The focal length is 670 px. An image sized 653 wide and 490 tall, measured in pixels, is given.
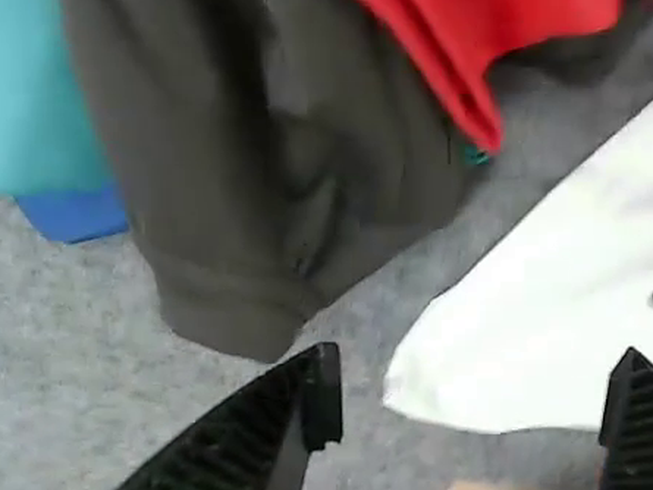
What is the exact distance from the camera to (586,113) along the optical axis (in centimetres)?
21.5

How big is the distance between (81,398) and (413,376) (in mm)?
130

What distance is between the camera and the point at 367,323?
24.4cm

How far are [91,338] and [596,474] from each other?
0.20 metres

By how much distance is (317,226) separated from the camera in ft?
0.69

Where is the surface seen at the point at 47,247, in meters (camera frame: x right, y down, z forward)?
(-0.101, 0.001, 0.250)

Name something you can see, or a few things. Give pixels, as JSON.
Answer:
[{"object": "dark grey-brown shirt", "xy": [281, 156]}]

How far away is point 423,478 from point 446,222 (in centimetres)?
10.7

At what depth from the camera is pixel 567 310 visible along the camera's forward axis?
0.752 ft

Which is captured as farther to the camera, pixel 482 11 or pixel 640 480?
pixel 482 11

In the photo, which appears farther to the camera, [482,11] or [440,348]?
[440,348]

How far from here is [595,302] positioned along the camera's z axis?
0.23 m

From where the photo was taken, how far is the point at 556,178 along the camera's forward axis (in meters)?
0.22

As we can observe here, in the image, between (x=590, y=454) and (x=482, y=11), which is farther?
(x=590, y=454)

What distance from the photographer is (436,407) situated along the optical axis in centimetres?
24.2

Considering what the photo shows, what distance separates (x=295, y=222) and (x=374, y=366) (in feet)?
0.24

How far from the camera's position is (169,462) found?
0.314ft

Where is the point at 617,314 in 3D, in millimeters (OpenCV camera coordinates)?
(101, 24, 227)
